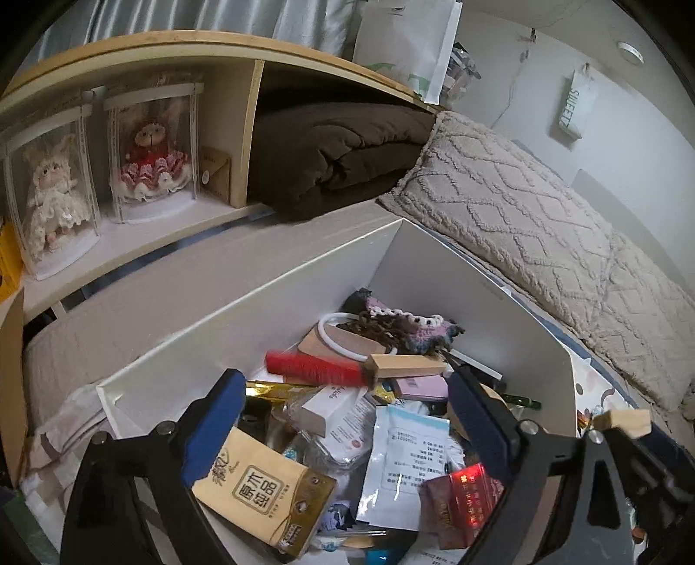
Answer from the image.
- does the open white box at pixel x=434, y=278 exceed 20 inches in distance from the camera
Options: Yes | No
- No
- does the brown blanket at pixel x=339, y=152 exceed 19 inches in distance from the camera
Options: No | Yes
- No
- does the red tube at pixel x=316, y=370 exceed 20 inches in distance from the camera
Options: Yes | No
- No
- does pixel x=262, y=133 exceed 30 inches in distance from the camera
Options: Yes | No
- No
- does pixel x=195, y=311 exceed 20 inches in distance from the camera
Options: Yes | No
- No
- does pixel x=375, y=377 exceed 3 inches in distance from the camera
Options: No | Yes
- Yes
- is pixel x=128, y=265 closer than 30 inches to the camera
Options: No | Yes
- Yes
